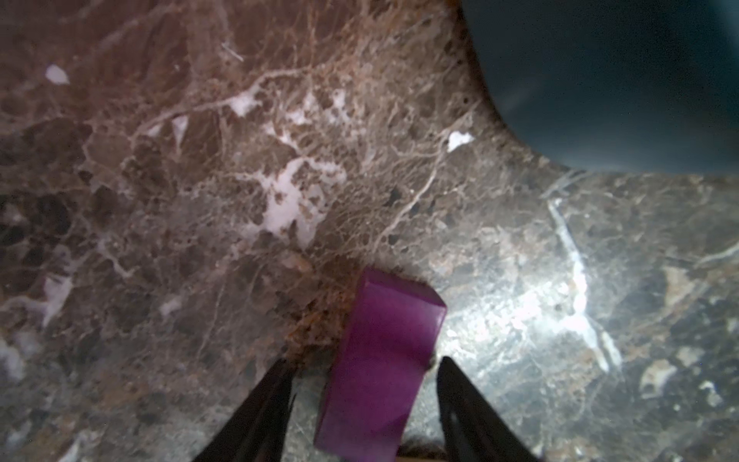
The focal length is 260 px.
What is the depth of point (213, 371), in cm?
9.9
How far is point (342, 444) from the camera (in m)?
0.088
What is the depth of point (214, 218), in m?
0.092
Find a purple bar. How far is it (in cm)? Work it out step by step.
Position in the image: (381, 364)
Edges: (336, 357), (420, 384)
Size in pixels = √((420 - 336)² + (384 - 357)²) = 88 px
Actual size ≈ 2.9 cm
Depth = focal length · actual size / size in pixels = 260 · 2.9 / 88 = 8.6 cm
